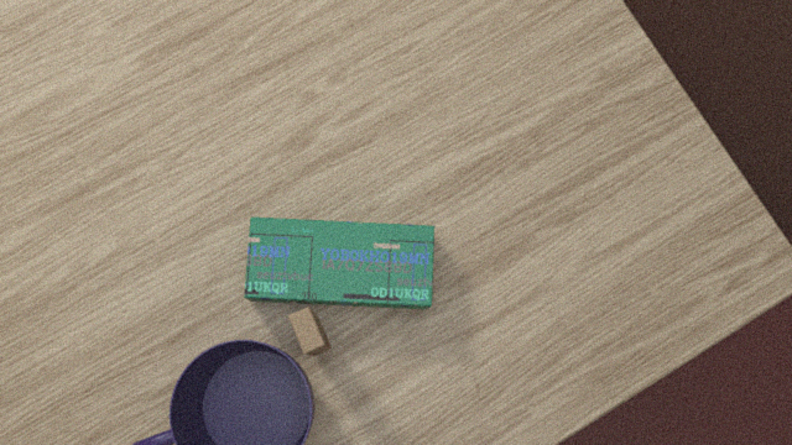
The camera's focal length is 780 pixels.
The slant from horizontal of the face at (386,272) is 0 degrees.
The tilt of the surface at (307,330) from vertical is 90 degrees.
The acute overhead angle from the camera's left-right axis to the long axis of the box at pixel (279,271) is 2 degrees.
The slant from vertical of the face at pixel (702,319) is 90 degrees.
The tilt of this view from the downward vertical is 11 degrees.
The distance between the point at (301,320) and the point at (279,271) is 7.3 cm.
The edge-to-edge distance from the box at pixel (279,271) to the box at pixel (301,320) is 0.9 cm.
